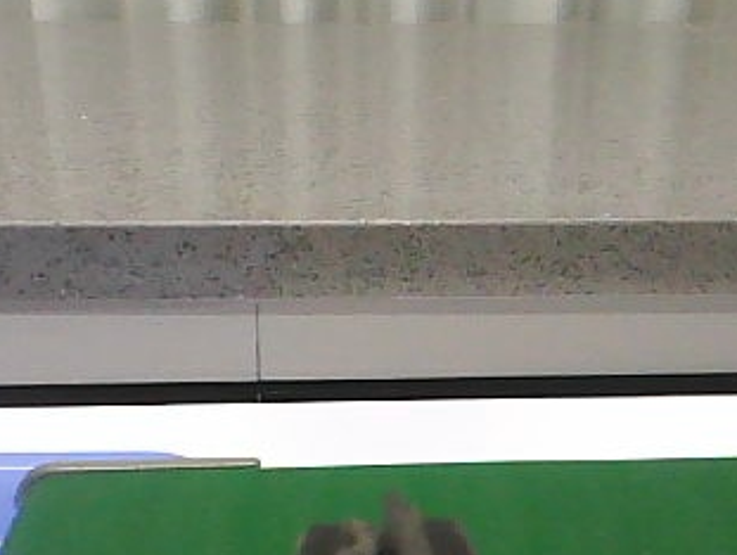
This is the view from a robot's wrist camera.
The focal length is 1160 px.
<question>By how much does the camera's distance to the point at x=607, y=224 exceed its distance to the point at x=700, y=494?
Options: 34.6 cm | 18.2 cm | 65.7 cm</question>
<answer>18.2 cm</answer>
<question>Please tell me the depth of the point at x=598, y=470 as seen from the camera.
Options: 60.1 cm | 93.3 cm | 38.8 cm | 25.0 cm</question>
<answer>38.8 cm</answer>
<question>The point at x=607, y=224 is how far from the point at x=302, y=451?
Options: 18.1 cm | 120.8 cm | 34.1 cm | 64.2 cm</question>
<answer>18.1 cm</answer>
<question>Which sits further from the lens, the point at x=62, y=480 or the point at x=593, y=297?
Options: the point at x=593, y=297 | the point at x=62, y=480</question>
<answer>the point at x=593, y=297</answer>
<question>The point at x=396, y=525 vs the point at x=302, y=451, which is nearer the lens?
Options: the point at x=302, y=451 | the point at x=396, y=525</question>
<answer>the point at x=396, y=525</answer>
